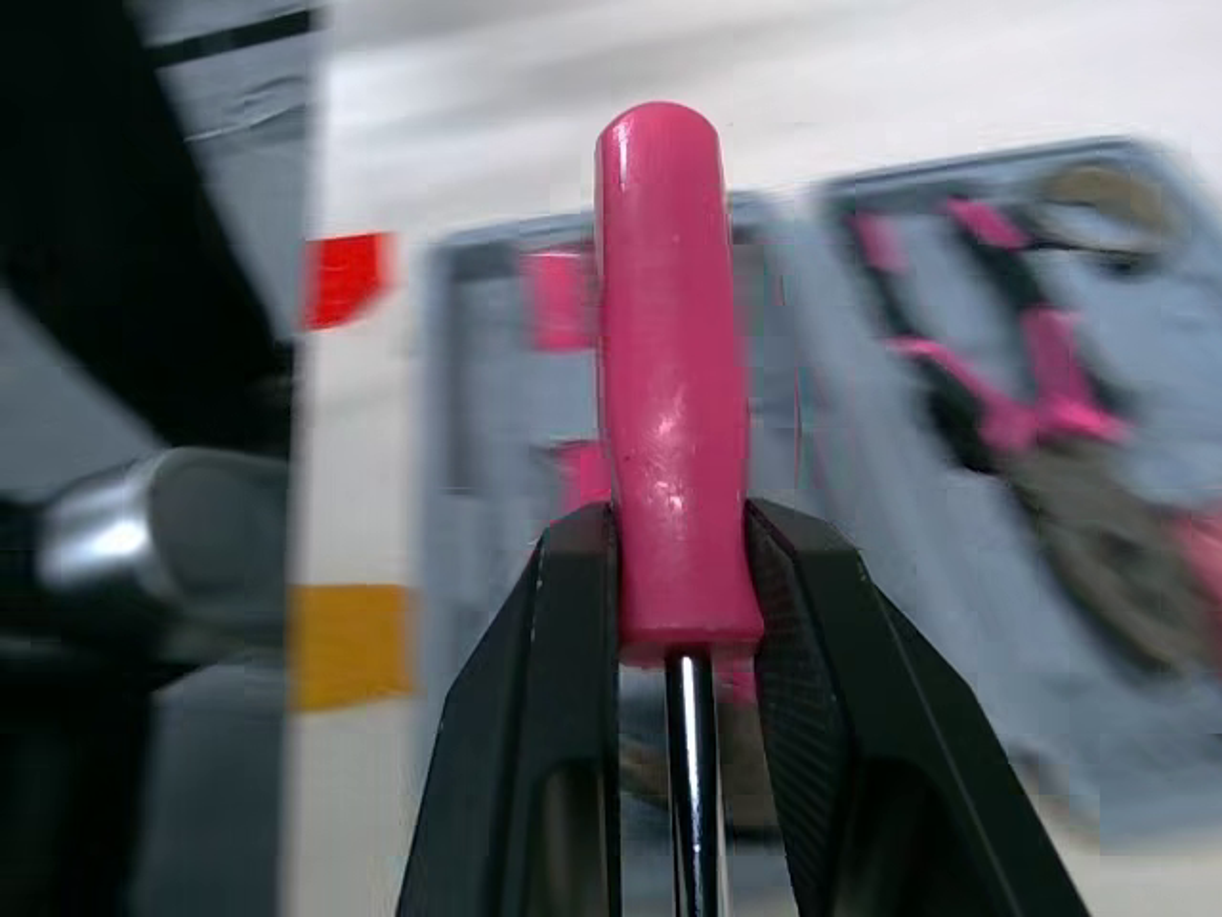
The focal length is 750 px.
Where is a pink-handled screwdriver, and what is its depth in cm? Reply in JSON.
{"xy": [673, 377], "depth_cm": 9.8}
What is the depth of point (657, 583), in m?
0.086
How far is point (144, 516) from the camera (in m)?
0.298
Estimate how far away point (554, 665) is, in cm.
6.5
